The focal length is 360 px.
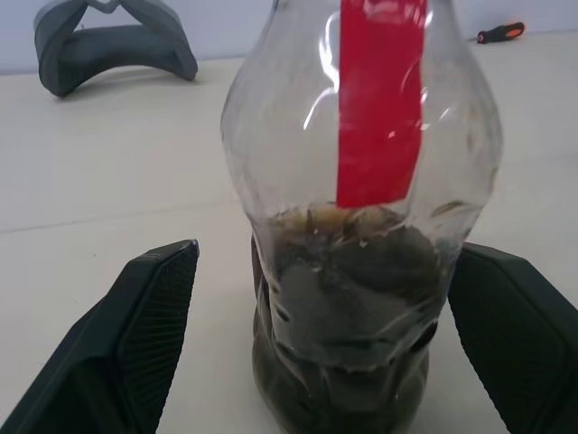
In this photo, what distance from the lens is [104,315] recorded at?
0.205ft

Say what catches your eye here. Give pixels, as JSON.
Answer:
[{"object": "drink", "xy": [348, 307]}]

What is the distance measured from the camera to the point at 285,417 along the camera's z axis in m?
0.09

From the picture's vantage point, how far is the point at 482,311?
0.08m

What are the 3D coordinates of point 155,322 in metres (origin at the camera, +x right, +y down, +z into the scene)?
(-0.026, 0.020, 0.069)

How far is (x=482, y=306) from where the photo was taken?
7.7cm

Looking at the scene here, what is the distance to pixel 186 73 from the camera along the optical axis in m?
0.40

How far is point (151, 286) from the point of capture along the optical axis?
0.07 m

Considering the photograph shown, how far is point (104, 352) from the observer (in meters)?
0.06

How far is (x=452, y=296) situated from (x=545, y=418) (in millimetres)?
31

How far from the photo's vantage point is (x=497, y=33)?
0.52 metres

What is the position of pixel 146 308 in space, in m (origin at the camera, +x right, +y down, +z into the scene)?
(-0.026, 0.017, 0.066)
